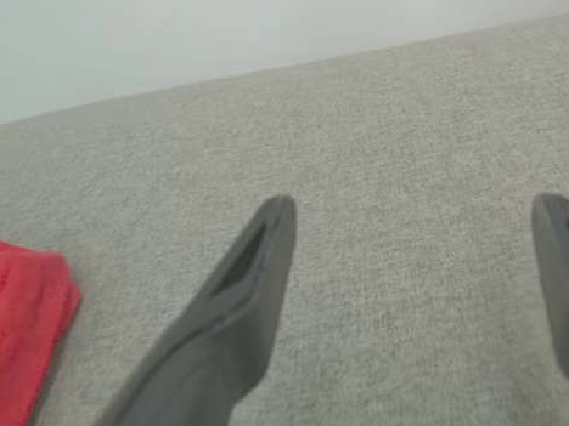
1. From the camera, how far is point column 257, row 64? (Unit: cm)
Approximately 50.6 cm.
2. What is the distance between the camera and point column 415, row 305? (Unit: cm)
Approximately 15.8 cm.
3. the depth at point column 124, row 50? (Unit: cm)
Approximately 51.1 cm.
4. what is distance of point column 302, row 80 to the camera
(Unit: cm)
Approximately 30.4 cm.
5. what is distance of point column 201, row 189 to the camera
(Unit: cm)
Approximately 23.8 cm.
